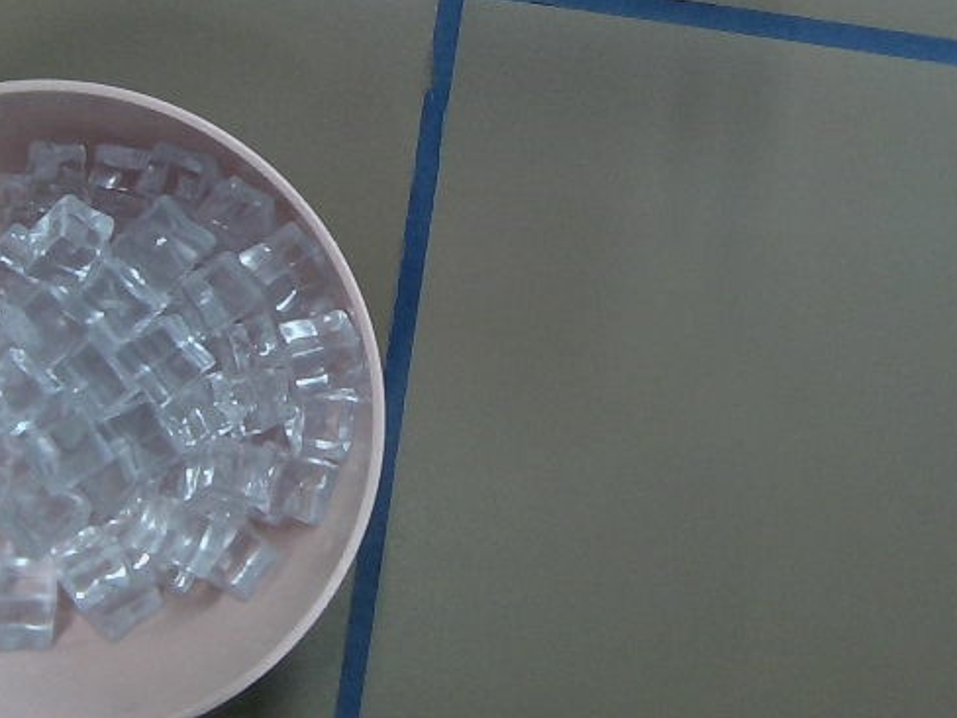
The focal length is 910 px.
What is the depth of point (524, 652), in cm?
37.2
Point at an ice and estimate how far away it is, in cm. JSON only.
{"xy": [26, 591], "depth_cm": 31.5}
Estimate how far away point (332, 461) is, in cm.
31.4
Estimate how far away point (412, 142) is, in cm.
36.6
